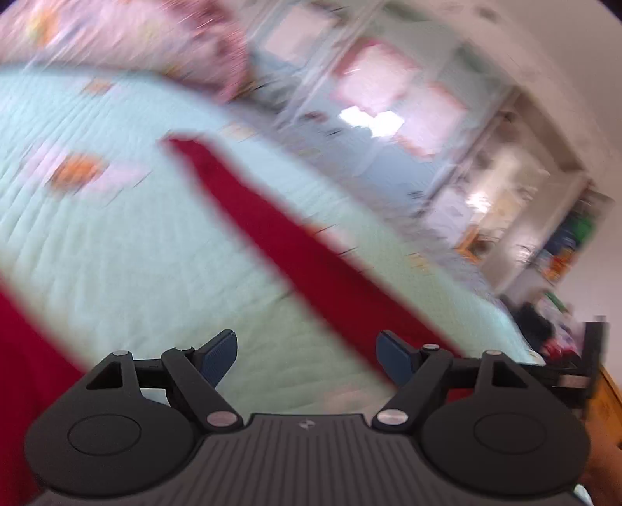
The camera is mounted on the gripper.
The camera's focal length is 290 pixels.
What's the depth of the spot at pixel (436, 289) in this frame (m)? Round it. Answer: About 0.53m from the camera.
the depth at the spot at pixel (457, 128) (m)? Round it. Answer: 1.86m from the camera.
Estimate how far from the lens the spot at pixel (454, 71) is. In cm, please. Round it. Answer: Approximately 165cm.
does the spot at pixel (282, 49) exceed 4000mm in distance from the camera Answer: No.
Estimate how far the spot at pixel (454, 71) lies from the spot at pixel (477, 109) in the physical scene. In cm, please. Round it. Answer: 35cm or so.
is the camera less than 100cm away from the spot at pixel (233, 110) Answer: Yes.
